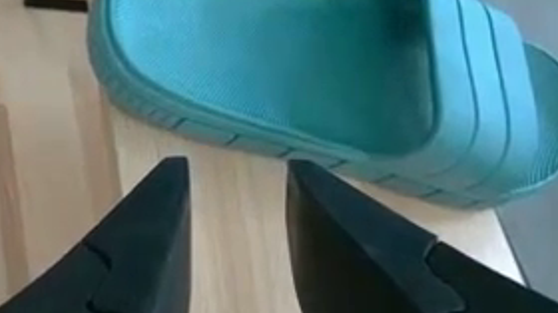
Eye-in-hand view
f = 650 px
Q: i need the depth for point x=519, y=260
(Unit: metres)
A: About 1.800 metres from the camera.
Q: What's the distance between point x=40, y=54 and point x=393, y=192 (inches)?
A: The distance is about 10.0 inches.
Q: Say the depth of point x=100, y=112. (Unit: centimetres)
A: Its depth is about 42.7 centimetres.
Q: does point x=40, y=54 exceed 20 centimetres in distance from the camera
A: Yes
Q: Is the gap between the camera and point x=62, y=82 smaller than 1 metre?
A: Yes
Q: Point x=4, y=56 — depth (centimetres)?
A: I'd estimate 40.9 centimetres.
